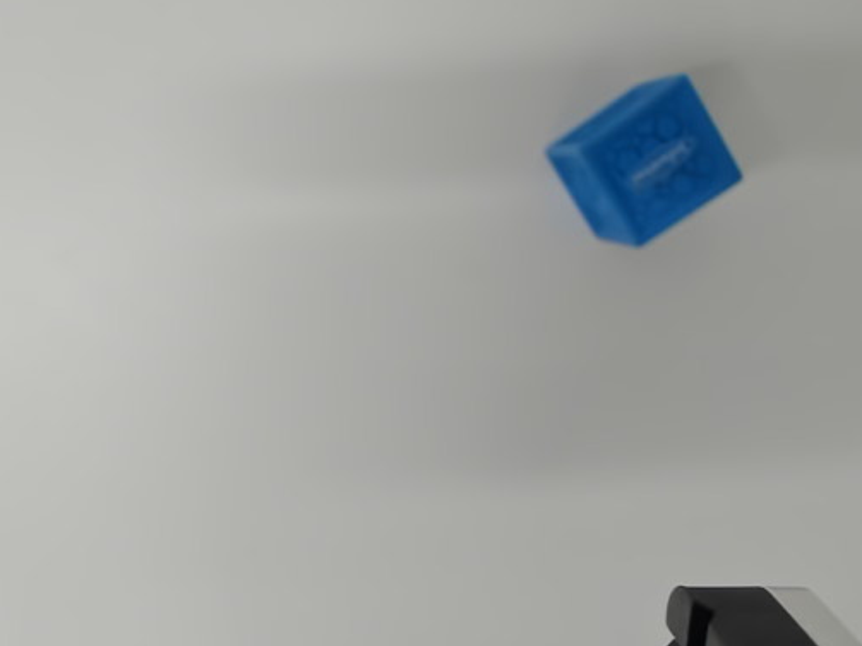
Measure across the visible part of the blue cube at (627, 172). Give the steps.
Real size ≈ 7.1 cm
Edge pixels: (575, 206), (712, 118)
Size in pixels = √((712 - 575)² + (206 - 118)²) = 163 px
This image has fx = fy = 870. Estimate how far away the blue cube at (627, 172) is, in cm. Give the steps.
Depth = focal length × real size / size in pixels = 870 × 7.1 / 163 = 37.9 cm
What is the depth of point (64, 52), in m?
0.408
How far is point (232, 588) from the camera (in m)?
0.474
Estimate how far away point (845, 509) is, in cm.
47.8
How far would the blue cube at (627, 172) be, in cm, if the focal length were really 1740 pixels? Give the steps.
Depth = focal length × real size / size in pixels = 1740 × 7.1 / 163 = 75.8 cm
